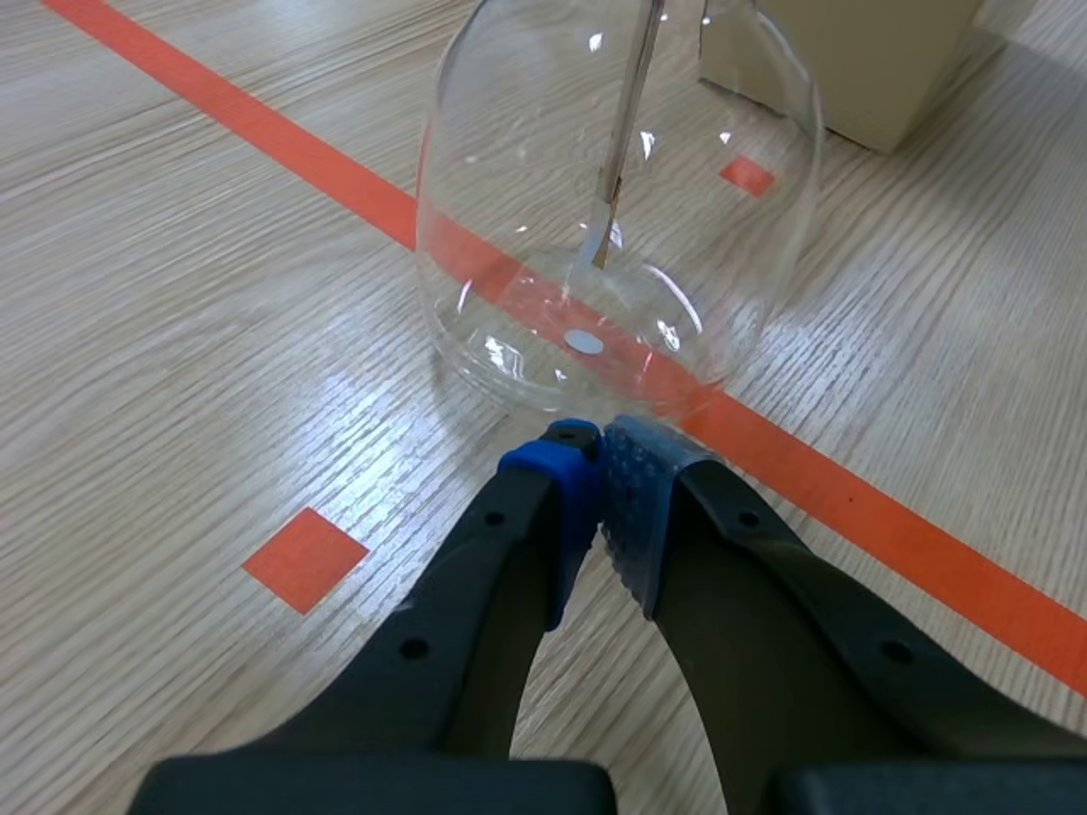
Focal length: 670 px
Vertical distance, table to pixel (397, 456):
0.0 centimetres.
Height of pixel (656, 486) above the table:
5.6 centimetres.
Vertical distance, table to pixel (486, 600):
7.3 centimetres.
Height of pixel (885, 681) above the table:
8.4 centimetres.
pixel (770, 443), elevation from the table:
0.0 centimetres.
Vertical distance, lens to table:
14.6 centimetres.
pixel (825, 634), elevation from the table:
8.0 centimetres.
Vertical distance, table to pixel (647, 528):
4.9 centimetres.
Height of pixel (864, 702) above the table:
8.3 centimetres.
